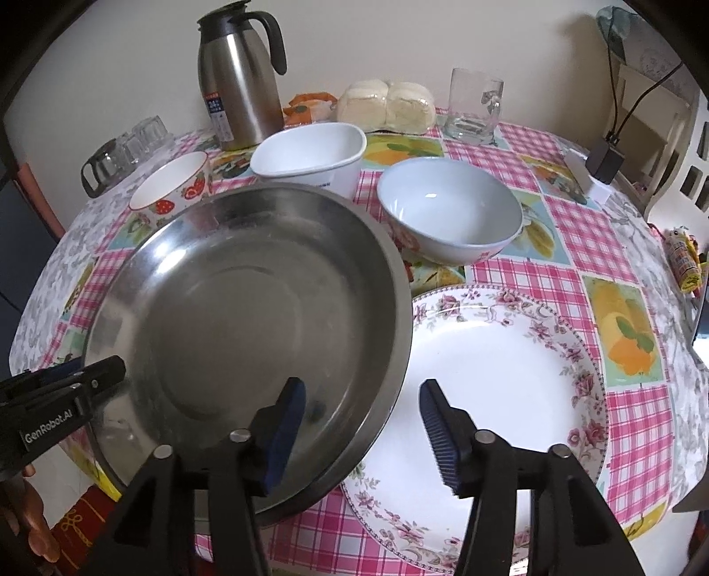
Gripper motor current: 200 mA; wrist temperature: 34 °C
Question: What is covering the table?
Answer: A patterned tablecloth with checks and fruit

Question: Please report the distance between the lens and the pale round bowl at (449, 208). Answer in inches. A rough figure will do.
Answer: 9

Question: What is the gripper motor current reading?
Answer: 200 mA

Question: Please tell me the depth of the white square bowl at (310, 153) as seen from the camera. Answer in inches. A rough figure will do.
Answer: 11

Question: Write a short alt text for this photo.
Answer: A robotic gripper reaches over a table set with a large metal basin, bowls, a plate and a steel jug.

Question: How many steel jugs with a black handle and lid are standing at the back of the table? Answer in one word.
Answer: One

